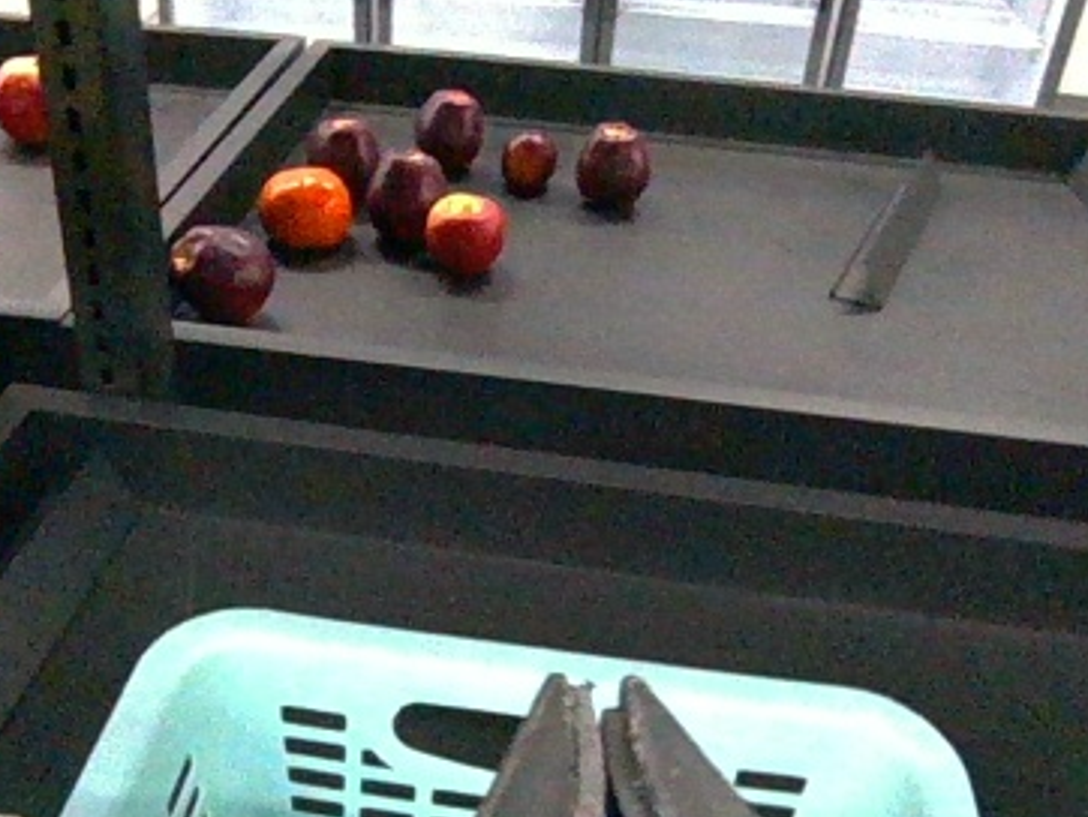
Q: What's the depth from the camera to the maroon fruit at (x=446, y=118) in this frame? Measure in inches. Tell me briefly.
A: Roughly 49.4 in.
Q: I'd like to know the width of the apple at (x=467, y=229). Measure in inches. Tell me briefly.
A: 2.7 in, roughly.
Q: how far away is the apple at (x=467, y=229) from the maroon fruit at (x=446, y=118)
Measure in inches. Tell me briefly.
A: Just about 9.3 in.
